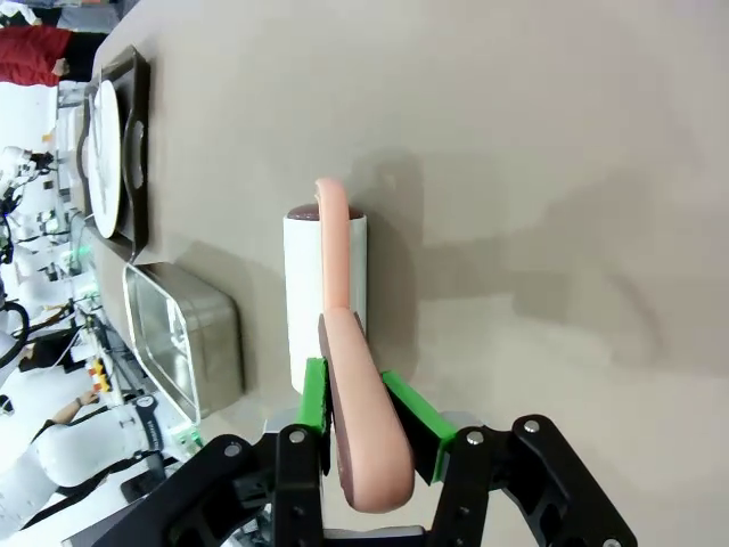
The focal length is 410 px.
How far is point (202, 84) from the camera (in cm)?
33.1
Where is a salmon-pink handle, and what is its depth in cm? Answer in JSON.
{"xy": [330, 190], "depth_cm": 17.3}
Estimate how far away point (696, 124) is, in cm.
11.0
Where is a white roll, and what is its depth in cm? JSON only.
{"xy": [302, 234], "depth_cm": 19.4}
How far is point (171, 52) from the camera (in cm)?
36.9
